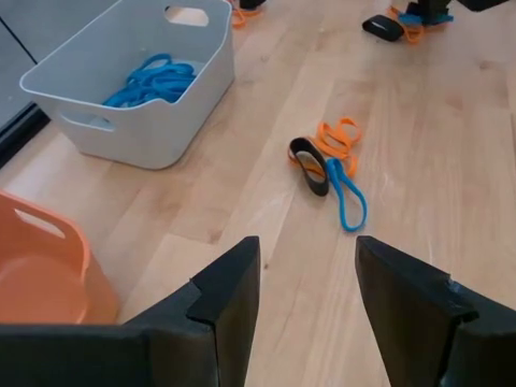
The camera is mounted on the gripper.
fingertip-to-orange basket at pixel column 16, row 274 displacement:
Left: 22 centimetres, down: 10 centimetres, forward: 14 centimetres
